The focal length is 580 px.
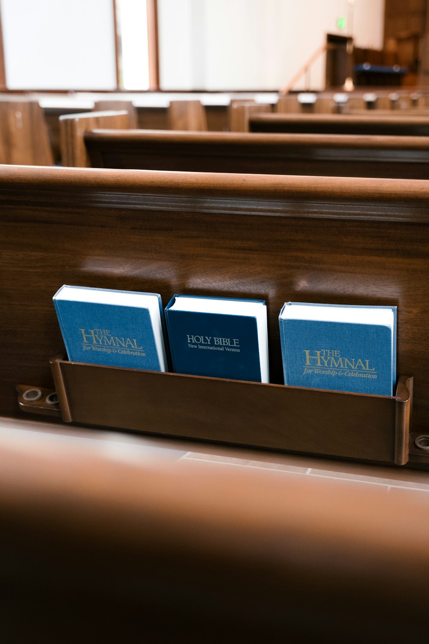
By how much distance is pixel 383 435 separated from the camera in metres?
0.65

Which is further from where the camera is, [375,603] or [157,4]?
[157,4]

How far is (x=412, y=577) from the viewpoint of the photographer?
1.58ft

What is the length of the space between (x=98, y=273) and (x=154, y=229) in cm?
10

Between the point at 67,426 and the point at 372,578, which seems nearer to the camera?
the point at 372,578

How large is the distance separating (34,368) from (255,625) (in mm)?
479

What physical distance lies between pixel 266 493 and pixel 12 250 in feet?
1.49

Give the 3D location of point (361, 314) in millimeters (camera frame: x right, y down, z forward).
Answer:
(154, -8, 611)

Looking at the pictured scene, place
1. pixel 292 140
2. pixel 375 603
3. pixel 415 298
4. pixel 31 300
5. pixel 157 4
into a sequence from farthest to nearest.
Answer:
pixel 157 4 > pixel 292 140 > pixel 31 300 > pixel 415 298 > pixel 375 603

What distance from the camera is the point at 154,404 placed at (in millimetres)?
723

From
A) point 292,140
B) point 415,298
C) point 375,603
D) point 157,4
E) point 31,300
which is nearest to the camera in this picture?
point 375,603

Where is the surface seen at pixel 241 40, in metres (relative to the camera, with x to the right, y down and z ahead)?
(0.30, -3.18, 6.56)

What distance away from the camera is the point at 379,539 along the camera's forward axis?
508mm

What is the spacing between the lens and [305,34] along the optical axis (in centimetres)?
809

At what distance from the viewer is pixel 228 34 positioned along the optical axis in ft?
20.7

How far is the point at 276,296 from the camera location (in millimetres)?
680

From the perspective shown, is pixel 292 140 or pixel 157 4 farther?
pixel 157 4

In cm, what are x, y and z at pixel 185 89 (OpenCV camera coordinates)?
(-30, -243, 605)

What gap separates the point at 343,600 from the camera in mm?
493

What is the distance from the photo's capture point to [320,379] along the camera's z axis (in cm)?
65

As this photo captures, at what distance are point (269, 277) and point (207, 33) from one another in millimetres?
6089

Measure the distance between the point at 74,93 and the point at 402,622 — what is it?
453cm

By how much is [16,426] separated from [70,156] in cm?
64
